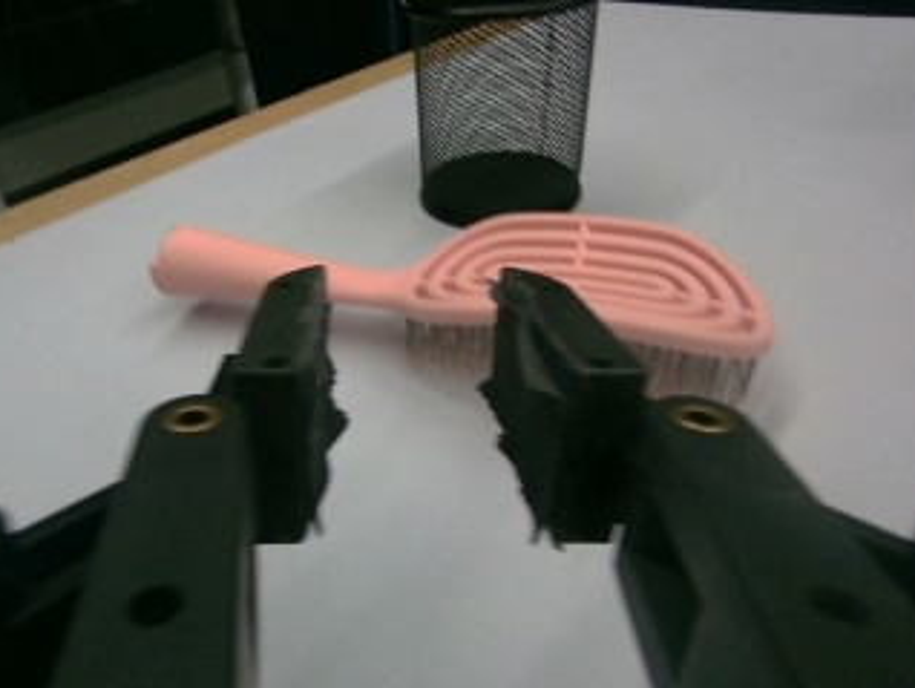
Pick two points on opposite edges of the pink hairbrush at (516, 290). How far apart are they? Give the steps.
Actual size ≈ 21.7 cm
Opposite edges: (163, 243), (770, 324)
Apparent size = √((770 - 163)² + (324 - 243)²) = 612 px
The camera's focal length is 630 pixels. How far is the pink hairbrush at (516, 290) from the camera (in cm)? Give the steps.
Depth = focal length · actual size / apparent size = 630 · 21.7 / 612 = 22.3 cm
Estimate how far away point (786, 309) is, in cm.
23.8
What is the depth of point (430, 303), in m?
0.214
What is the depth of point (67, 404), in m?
0.236
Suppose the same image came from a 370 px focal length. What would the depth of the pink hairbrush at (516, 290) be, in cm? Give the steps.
Depth = focal length · actual size / apparent size = 370 · 21.7 / 612 = 13.1 cm
